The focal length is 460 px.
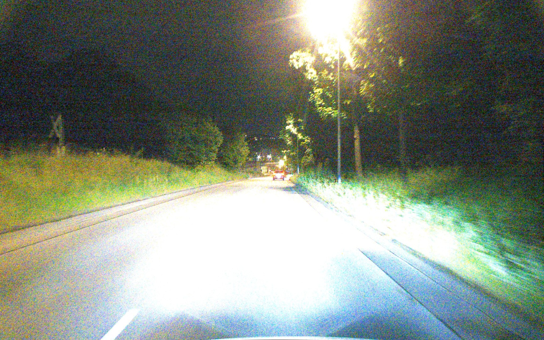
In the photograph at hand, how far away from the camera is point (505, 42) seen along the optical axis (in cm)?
856

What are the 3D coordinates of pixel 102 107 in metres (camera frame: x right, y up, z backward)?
(-20.17, 6.63, -52.99)

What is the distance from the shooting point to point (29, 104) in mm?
38862

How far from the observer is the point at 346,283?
627 cm

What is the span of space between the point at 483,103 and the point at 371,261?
15.5 metres

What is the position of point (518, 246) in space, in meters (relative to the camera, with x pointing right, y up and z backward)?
(3.42, -1.06, -6.46)

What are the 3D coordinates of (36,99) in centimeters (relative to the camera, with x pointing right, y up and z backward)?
(-2046, 547, -3907)

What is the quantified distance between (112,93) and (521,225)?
2143 inches

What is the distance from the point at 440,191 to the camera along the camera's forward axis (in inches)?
516

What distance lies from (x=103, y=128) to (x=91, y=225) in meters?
55.1

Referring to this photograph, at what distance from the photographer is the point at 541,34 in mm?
7522

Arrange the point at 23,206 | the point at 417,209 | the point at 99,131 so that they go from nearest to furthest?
the point at 417,209 → the point at 23,206 → the point at 99,131

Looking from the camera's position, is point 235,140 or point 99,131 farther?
point 235,140

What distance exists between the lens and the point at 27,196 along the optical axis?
12153 mm

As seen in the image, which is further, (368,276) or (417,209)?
(417,209)

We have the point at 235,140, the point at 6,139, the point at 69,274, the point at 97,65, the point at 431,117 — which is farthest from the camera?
the point at 235,140

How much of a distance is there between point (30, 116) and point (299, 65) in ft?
92.2

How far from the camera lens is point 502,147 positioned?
22.1 meters

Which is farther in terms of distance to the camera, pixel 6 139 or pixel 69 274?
pixel 6 139

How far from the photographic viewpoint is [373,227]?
10814 millimetres

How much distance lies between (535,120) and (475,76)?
388 cm

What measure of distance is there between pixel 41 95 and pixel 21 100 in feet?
7.52

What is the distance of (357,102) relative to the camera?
24.6m
